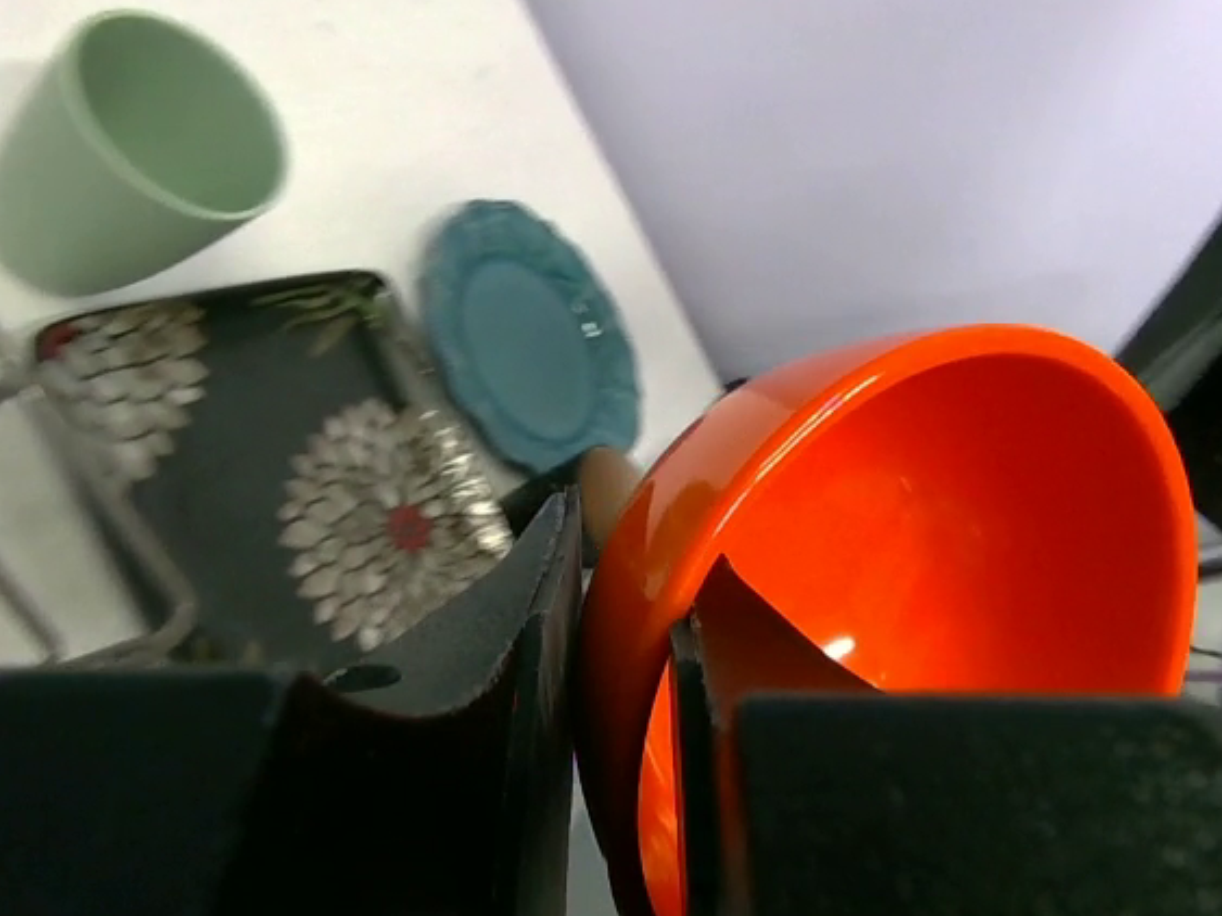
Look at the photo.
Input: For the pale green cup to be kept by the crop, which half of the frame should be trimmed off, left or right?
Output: right
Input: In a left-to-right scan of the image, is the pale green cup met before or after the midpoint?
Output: before
